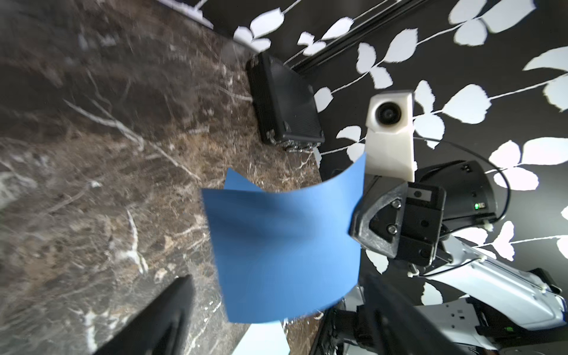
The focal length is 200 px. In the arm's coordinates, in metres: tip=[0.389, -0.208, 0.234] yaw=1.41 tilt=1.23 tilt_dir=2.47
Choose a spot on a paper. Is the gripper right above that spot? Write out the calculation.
Paper: pixel (263, 340)
Going straight down, the gripper lands at: (113, 286)
Offset right in the picture ~ 0.256 m
Offset up in the picture ~ -0.080 m
Picture right, in the arm's axes = (cos(yaw), sin(yaw)) = (cos(1.41), sin(1.41)) = (0.160, 0.987)
Picture up, in the arm's axes = (-sin(yaw), cos(yaw)) = (-0.987, 0.160)
Move = offset right * picture right + offset up * picture up = 0.256 * (0.160, 0.987) + (-0.080) * (-0.987, 0.160) = (0.120, 0.240) m
Goal = tip + move = (0.389, -0.208) + (0.120, 0.240) = (0.509, 0.032) m
Distance to move = sqrt(0.120**2 + 0.240**2) = 0.268 m
Lined up (within 0.02 m)? 0.268 >= 0.02, so no
